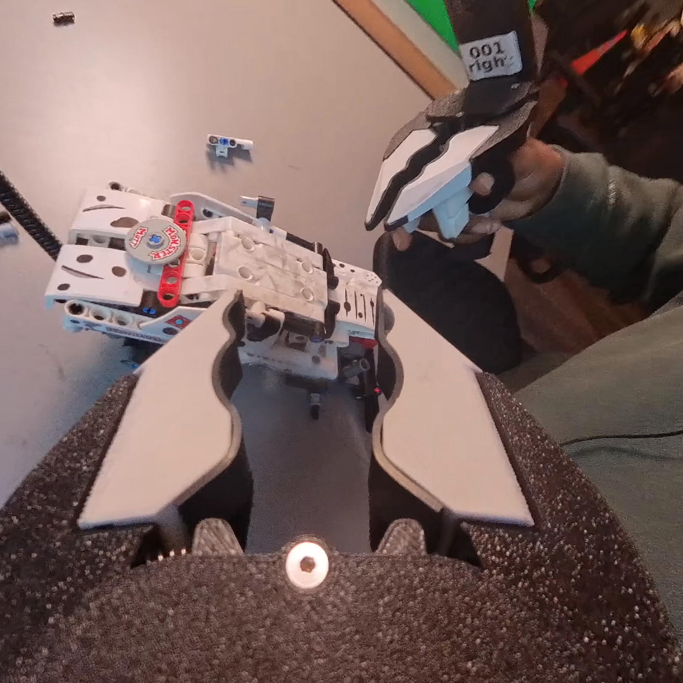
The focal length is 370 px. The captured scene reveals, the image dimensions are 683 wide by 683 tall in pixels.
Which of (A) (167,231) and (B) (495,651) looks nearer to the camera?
(B) (495,651)

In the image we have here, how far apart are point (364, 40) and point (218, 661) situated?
0.69 m

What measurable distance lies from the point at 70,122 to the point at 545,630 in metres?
0.34

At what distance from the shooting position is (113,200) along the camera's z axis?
0.16 meters

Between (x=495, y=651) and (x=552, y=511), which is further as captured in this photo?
(x=552, y=511)

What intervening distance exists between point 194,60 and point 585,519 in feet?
1.40

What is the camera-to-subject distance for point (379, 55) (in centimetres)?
54.4

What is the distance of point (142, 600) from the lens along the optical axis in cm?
4.8

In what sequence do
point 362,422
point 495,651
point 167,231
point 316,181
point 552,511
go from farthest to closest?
point 316,181
point 362,422
point 167,231
point 552,511
point 495,651

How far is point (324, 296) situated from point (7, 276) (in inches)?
6.61

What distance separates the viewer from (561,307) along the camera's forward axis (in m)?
2.24

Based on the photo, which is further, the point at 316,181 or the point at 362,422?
the point at 316,181

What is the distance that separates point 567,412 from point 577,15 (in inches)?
151.60

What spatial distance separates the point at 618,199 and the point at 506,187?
0.540 ft

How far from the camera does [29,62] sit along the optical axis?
0.768 feet

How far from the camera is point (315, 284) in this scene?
0.578 ft

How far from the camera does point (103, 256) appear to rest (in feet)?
0.48

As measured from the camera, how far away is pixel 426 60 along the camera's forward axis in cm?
54.9

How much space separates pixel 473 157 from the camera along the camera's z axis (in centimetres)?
23.3

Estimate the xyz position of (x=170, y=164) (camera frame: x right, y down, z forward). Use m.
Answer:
(-0.130, -0.134, 0.265)

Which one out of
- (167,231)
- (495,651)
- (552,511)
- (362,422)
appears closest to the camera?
(495,651)

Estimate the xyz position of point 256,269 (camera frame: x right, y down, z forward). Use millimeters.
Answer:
(-38, -32, 159)

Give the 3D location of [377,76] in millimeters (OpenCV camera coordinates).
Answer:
(48, -376, 516)
